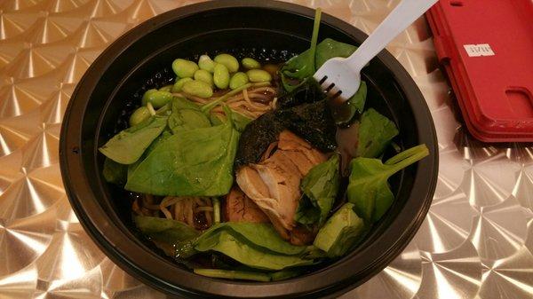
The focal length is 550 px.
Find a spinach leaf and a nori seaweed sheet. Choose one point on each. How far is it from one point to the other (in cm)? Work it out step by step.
Spinach leaf: pixel (247, 252), depth ≈ 26.8 cm
Nori seaweed sheet: pixel (292, 118), depth ≈ 31.5 cm
Gap in the image plane ≈ 7.2 cm
Depth gap = 31.5 − 26.8 = 4.7 cm
Total distance = √(gap in the image plane² + depth gap²) = √(7.2² + 4.7²) = 8.6 cm
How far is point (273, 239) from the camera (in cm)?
27.9
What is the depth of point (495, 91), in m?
0.361
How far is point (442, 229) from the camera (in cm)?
33.5
